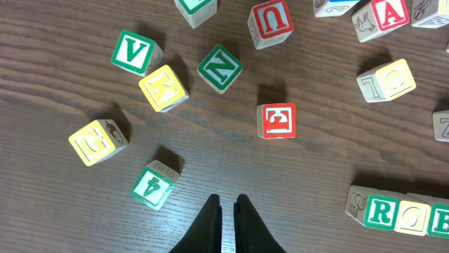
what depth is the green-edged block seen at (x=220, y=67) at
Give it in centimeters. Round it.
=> 19
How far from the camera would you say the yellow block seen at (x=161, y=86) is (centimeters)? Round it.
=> 19
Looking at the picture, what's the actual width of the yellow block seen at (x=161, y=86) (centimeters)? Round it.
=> 3
